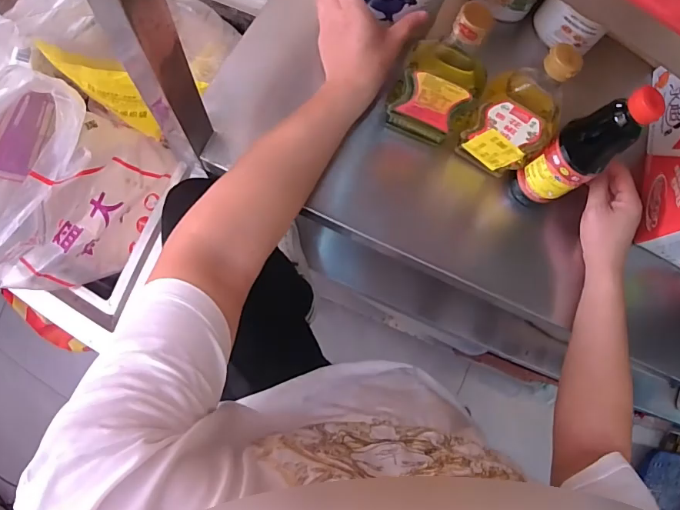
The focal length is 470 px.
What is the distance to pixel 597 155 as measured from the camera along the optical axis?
404 millimetres

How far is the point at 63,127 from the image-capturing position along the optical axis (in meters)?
0.472

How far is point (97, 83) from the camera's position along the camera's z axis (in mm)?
568

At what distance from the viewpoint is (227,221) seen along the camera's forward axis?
0.394m

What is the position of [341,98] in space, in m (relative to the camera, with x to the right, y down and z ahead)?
(0.001, -0.157, 0.461)

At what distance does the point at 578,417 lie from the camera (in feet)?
1.459

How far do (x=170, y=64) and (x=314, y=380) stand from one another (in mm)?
395

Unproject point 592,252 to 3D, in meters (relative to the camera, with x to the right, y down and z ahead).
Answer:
(0.292, 0.001, 0.494)

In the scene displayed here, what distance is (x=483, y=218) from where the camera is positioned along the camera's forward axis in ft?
1.957

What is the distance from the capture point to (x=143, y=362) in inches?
11.01

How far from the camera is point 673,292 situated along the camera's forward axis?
59.3 cm

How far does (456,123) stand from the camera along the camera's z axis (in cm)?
52.9

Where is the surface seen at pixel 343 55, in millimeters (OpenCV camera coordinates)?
(1, -211, 472)

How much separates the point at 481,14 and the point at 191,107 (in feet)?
0.936
